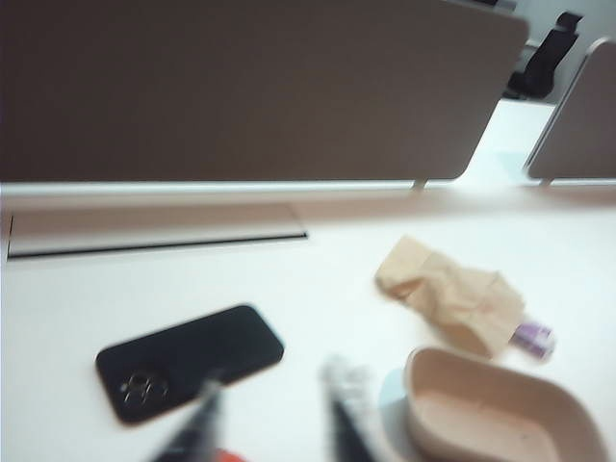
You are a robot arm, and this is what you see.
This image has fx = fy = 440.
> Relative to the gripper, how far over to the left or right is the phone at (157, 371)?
left 14 cm
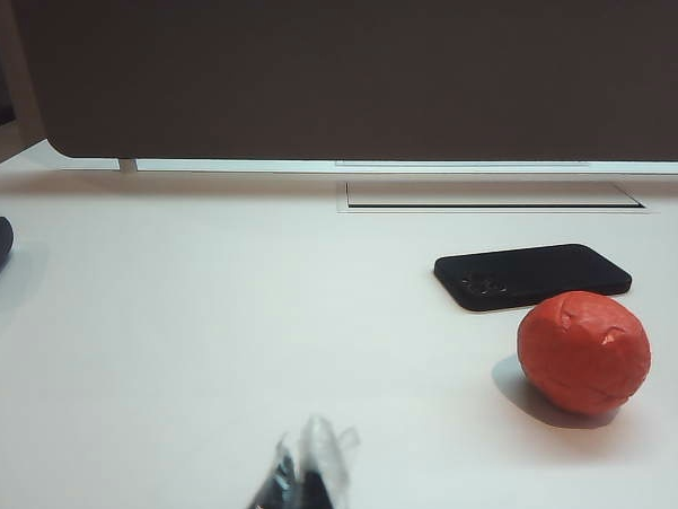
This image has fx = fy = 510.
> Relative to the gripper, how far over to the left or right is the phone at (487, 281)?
right 13 cm
